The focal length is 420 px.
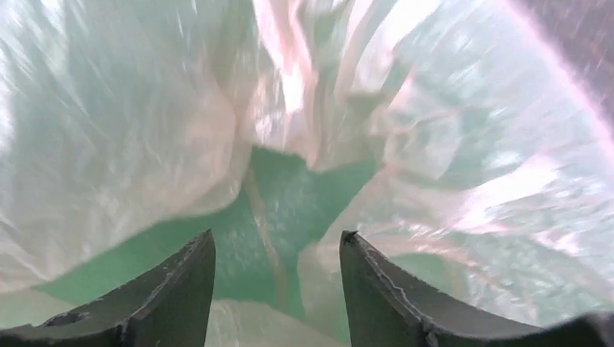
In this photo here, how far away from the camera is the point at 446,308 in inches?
3.13

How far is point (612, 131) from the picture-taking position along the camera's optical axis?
1.445ft

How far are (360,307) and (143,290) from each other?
57mm

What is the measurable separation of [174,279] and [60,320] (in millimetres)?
28

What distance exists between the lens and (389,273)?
0.102m

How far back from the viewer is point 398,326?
0.255 ft

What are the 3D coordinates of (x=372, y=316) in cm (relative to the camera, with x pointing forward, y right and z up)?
(9.9, 1.6, -3.4)

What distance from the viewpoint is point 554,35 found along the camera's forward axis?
1.375 ft

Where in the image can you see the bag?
[49,154]

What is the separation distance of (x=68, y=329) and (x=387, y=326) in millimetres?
60

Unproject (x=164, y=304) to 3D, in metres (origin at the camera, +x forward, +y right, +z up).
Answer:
(0.083, -0.029, -0.027)

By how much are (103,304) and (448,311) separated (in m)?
0.068

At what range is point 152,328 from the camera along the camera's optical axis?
75mm

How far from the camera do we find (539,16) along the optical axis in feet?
1.358

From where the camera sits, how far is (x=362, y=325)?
110 millimetres

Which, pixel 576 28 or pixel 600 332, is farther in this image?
pixel 576 28

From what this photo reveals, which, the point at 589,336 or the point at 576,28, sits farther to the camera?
the point at 576,28
